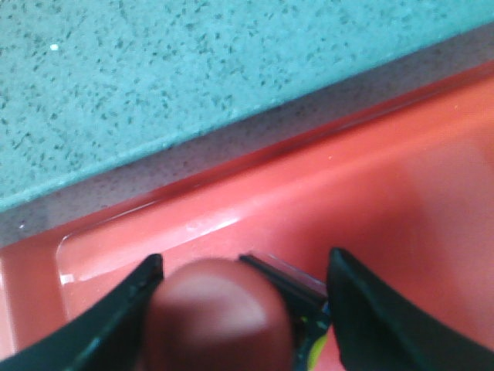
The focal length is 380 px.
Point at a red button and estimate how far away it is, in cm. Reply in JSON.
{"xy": [220, 313], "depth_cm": 9.2}
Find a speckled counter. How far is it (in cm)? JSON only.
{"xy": [155, 77], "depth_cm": 13.2}
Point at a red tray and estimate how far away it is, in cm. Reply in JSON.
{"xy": [386, 178], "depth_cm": 20.3}
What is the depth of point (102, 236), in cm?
22.0
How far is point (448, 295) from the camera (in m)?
0.19
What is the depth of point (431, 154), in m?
0.20
